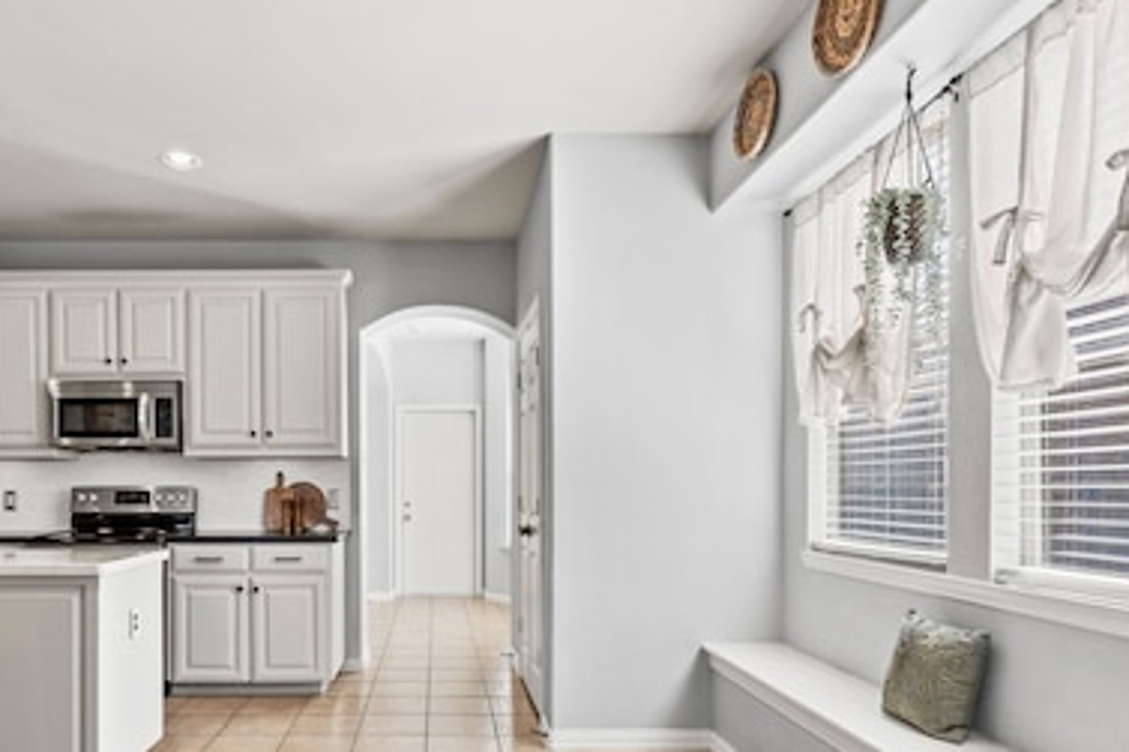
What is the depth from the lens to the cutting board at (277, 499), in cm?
532.2
